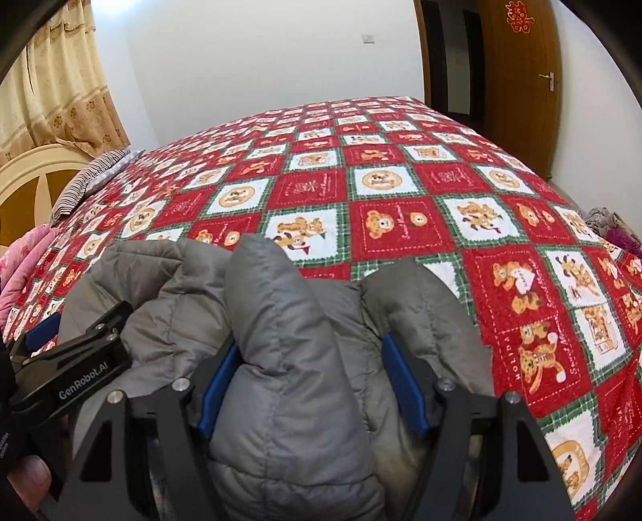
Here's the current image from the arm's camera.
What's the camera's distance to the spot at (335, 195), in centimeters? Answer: 28 cm
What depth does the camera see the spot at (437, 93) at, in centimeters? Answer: 238 cm
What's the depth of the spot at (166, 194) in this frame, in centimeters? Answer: 40 cm
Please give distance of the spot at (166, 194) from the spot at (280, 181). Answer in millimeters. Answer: 249 mm
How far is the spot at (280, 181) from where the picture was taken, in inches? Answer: 13 in
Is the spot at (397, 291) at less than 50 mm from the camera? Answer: nope
